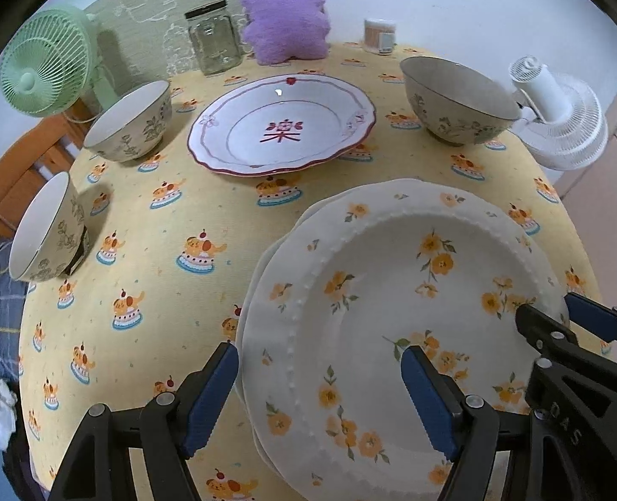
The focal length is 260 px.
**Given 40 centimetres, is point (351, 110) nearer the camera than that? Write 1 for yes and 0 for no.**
1

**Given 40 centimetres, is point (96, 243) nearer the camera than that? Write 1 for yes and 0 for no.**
1

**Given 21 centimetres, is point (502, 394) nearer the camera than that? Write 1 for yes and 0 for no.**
1

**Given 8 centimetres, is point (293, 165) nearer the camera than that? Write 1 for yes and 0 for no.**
0

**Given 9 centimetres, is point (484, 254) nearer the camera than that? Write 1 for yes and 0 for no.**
0

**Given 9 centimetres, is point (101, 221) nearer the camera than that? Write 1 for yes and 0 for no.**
0

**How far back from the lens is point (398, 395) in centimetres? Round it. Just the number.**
12

